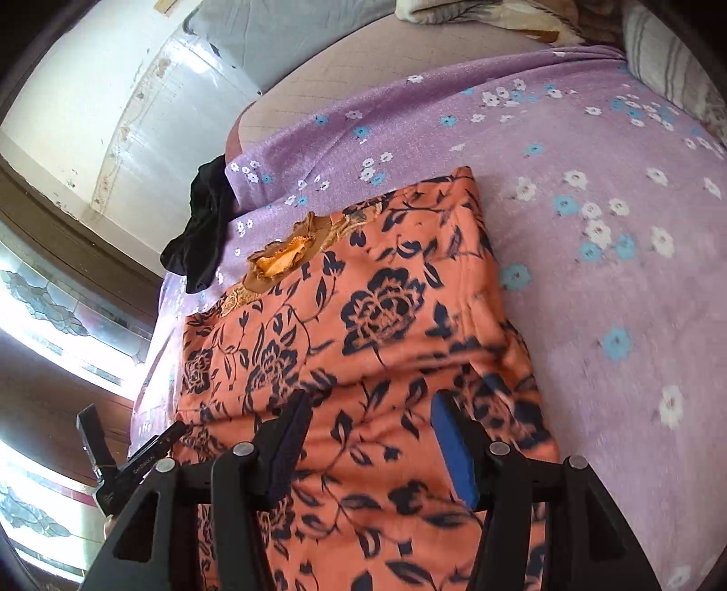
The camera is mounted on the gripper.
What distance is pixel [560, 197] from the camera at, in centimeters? 17.7cm
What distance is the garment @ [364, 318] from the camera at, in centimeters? 22.2cm
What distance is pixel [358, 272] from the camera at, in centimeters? 24.1cm
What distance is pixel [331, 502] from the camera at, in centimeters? 16.2cm
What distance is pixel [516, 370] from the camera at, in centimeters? 14.3cm
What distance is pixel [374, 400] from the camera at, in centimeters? 19.4cm
